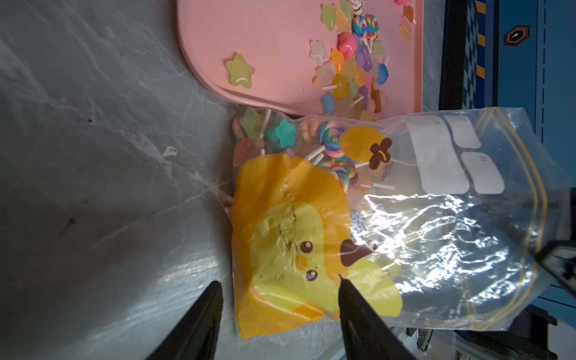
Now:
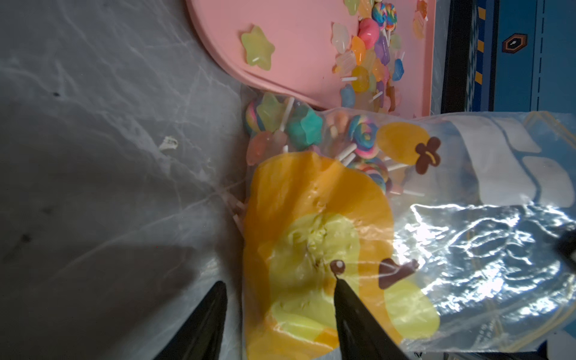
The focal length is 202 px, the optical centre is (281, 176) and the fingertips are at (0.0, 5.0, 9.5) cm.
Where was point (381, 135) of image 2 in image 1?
[344, 138]
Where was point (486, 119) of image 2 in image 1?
[438, 118]
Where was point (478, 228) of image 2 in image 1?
[428, 215]
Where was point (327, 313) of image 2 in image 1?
[299, 285]
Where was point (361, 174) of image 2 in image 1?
[325, 171]
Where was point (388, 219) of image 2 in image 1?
[345, 206]
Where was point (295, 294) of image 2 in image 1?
[271, 268]
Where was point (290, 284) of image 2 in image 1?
[267, 260]
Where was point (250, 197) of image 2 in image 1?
[236, 192]
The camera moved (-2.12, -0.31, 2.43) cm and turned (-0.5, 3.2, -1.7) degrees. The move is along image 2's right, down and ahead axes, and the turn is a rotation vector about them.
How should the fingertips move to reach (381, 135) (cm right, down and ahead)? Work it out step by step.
In image 1: (344, 138)
Lens distortion: small
Corrected for the turn = (344, 138) rotated by (0.5, -3.2, 1.7) degrees = (333, 138)
Shift in x = 333 - 381 = -48 px
Pixels from centre = 333 - 281 = 52 px
Depth = (focal length * move right - pixels from centre * move ahead) / shift = (202 * (-2.12) - 52 * 2.43) / (-48) = (-428.24 - 126.36) / (-48) = -554.6 / (-48) = 11.6 cm
Right of the camera = (x - centre x) * depth / focal length = (381 - 281) * 11.6 / 202 = 5.7 cm
Down from the camera = (y - centre y) * depth / focal length = (135 - 176) * 11.6 / 202 = -2.4 cm
Offset = (right, down, depth) - fingertips = (5.7, -2.4, 11.6) - (0.0, 5.0, 9.5) = (5.7, -7.4, 2.1) cm
If I closed now, would that point be between the fingertips? no
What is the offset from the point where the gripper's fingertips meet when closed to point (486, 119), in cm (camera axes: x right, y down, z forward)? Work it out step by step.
In image 1: (438, 118)
Lens distortion: small
Corrected for the turn = (438, 118) rotated by (0.5, -3.2, 1.7) degrees = (423, 123)
Shift in x = 423 - 486 = -63 px
Pixels from centre = 423 - 281 = 142 px
Depth = (focal length * move right - pixels from centre * move ahead) / shift = (202 * (-2.12) - 142 * 2.43) / (-63) = (-428.24 - 345.06) / (-63) = -773.3 / (-63) = 12.3 cm
Right of the camera ≈ 12.5 cm
Down from the camera ≈ -3.3 cm
Offset = (right, down, depth) - fingertips = (12.5, -3.3, 12.3) - (0.0, 5.0, 9.5) = (12.5, -8.3, 2.8) cm
If I closed now, would that point be between the fingertips? no
